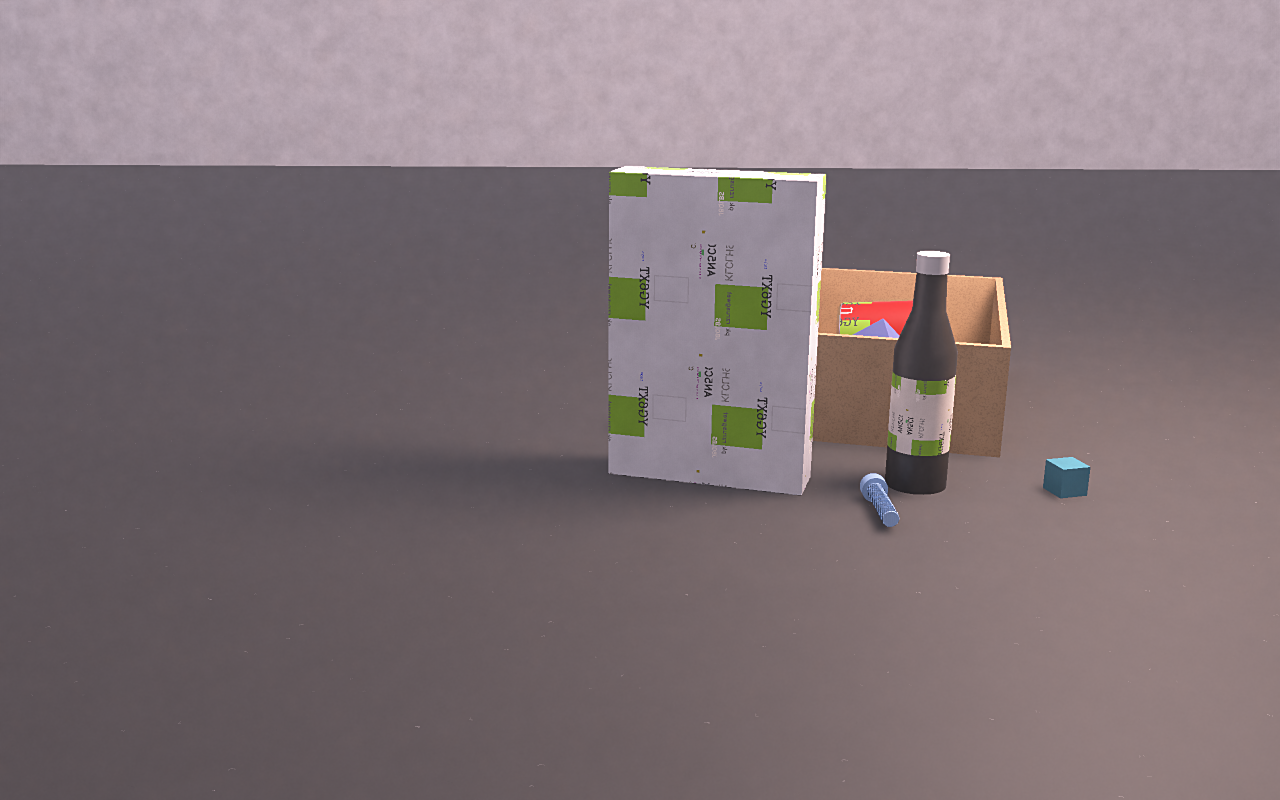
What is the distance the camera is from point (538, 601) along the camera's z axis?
38.02 inches

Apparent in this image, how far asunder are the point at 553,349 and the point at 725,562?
0.731 metres

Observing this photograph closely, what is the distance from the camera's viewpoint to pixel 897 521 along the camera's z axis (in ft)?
3.614

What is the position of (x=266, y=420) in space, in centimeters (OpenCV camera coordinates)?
(-42.6, 2.3, 139.7)

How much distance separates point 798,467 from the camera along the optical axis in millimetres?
1179

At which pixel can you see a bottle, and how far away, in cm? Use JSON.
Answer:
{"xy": [923, 386], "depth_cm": 116.1}

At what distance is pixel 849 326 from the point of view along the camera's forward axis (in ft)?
5.073

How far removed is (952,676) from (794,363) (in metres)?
0.378

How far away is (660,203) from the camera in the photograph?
1.146 metres

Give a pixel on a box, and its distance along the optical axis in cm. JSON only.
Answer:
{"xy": [714, 325], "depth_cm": 116.4}

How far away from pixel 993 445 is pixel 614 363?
1.370 ft

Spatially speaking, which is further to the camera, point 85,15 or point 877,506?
point 85,15

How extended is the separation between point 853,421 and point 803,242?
280 mm

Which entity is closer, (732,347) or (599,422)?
(732,347)

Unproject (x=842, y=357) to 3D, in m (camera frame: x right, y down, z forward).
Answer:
(0.216, -0.045, 1.310)

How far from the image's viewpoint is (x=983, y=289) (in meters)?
1.617

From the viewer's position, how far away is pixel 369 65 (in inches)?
148.57

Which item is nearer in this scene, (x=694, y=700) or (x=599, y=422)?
(x=694, y=700)

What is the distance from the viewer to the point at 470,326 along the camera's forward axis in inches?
72.33
